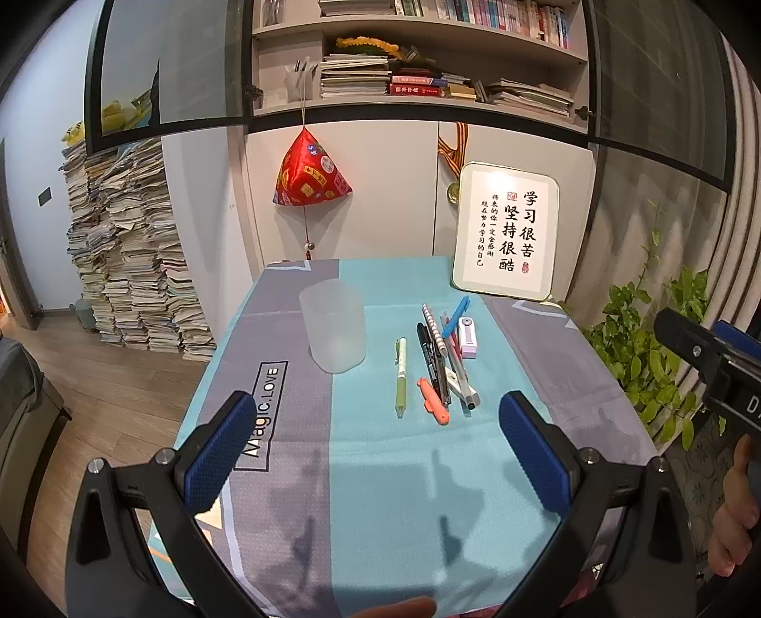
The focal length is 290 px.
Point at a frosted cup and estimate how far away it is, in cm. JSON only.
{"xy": [345, 342], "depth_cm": 33.6}
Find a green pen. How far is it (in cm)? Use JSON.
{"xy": [400, 342], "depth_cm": 39.6}
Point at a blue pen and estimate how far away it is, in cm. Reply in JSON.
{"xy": [463, 305], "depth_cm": 45.7}
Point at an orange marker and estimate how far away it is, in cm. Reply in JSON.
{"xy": [434, 406], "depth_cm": 30.1}
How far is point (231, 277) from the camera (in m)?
0.799
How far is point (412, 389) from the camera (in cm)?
33.5
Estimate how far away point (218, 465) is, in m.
0.071
